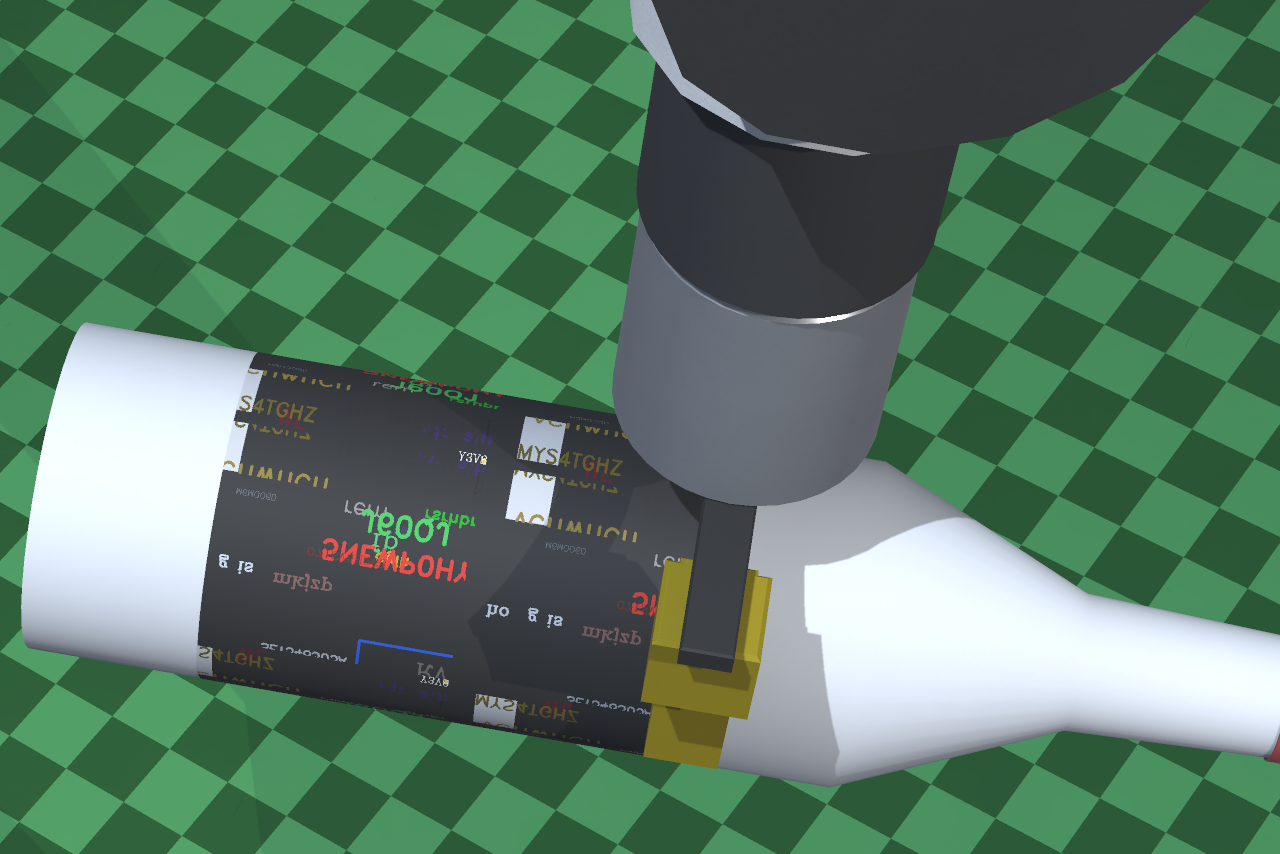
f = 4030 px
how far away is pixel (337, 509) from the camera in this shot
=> 889 mm.
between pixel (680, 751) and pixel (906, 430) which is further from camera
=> Pixel (906, 430).
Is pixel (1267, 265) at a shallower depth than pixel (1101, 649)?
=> No.
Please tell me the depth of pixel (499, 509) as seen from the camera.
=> 891 mm.
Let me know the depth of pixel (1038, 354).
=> 2493 mm.
